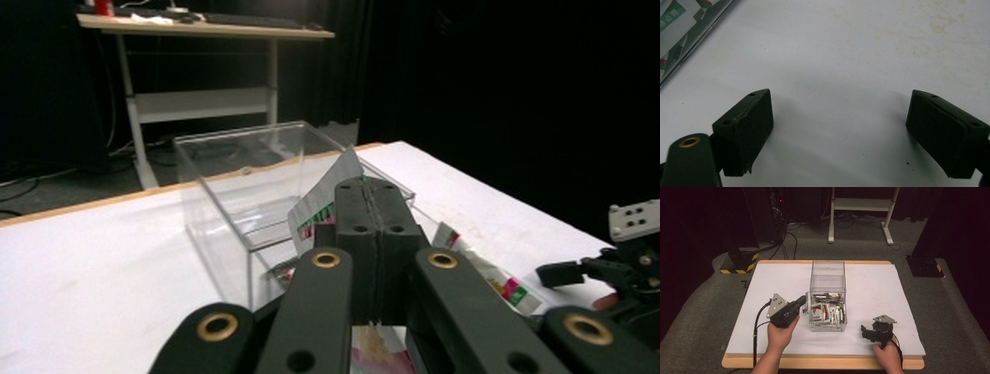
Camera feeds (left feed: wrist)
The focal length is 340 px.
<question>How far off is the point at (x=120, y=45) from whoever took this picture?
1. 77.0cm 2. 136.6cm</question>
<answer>2</answer>
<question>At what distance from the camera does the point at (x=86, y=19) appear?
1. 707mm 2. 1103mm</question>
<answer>2</answer>
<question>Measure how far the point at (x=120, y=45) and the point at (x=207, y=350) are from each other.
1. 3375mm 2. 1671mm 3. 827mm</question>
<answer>2</answer>
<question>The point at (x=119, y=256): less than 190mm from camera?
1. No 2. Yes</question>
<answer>1</answer>
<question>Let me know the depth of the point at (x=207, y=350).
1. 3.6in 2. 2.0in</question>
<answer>2</answer>
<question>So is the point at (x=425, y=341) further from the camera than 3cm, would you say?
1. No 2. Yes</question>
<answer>2</answer>
